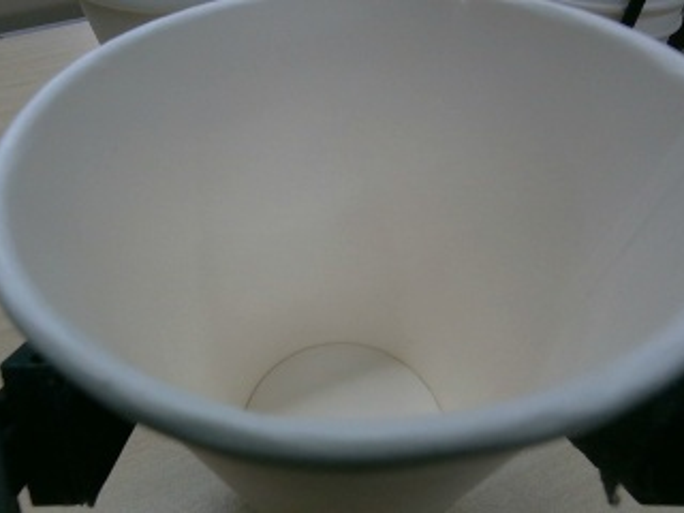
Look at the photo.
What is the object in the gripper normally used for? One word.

Drinking

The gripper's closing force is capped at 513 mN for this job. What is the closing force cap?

The closing force is capped at 513 mN.

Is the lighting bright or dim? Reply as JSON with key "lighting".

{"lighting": "dim"}

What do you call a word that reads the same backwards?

A palindrome

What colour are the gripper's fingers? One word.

Black

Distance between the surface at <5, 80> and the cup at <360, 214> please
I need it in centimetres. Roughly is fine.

around 34 centimeters

